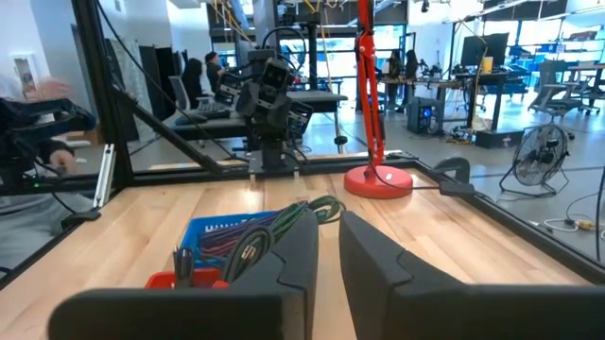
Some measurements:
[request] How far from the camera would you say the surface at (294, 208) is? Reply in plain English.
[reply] Around 0.35 m.
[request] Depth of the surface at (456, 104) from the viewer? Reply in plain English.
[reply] It's roughly 4.84 m from the lens.
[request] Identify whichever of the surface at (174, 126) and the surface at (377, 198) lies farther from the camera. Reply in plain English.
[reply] The surface at (174, 126) is further.
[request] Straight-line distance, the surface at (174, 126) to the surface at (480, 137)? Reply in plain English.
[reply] Roughly 4.38 m in a straight line.
